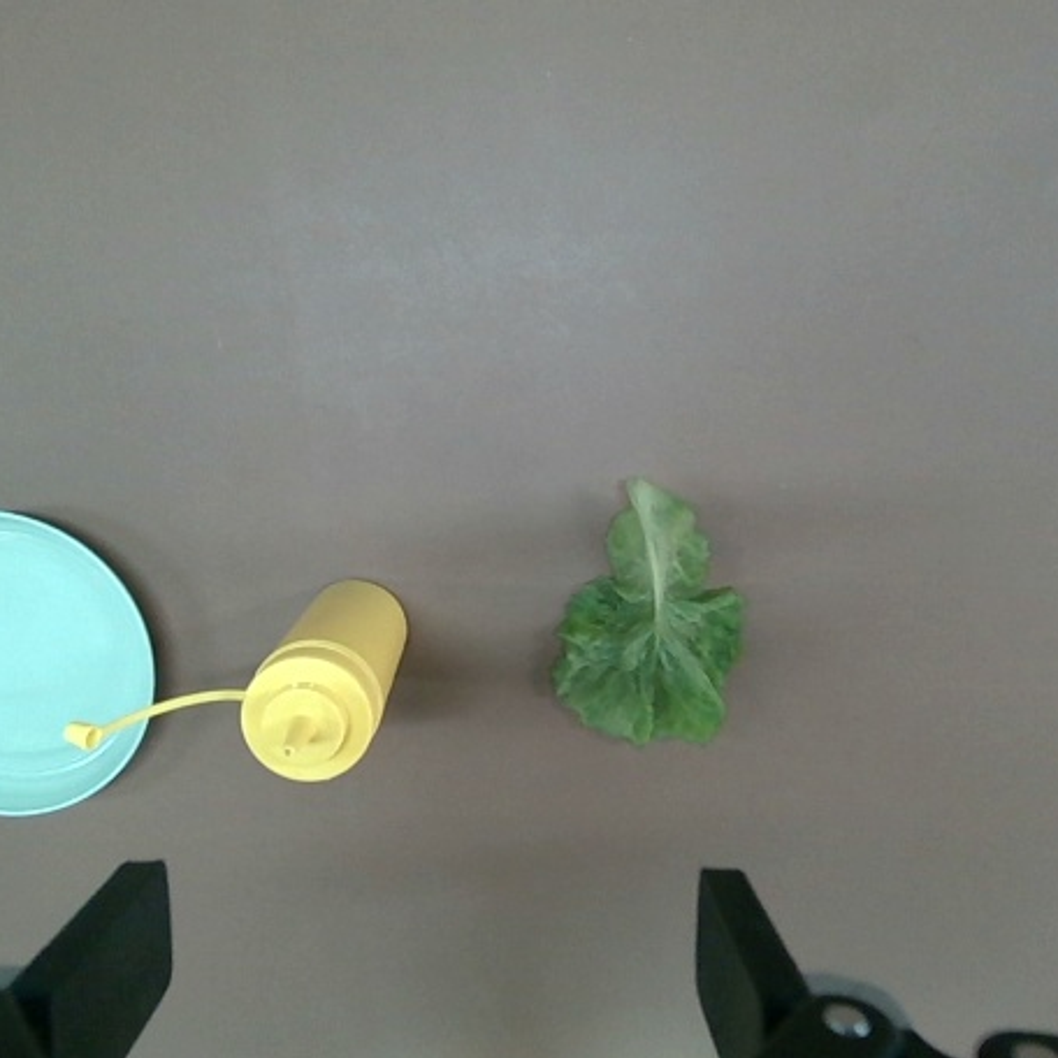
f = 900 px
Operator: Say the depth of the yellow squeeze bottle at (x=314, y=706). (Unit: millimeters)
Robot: Roughly 401 mm.
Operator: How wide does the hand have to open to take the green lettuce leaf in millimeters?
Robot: Roughly 109 mm.
